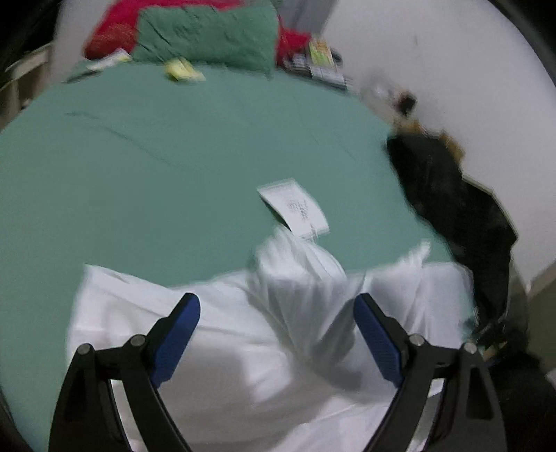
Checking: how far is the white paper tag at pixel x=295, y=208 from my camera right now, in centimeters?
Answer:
~27.2 cm.
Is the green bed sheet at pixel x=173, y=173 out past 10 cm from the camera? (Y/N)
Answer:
Y.
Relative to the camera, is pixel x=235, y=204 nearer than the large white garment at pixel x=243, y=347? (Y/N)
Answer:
N.
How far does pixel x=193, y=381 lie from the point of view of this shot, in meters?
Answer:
~0.135 m.
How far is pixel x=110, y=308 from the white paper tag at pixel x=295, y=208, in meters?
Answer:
~0.239 m.
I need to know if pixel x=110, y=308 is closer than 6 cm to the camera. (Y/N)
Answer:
N.
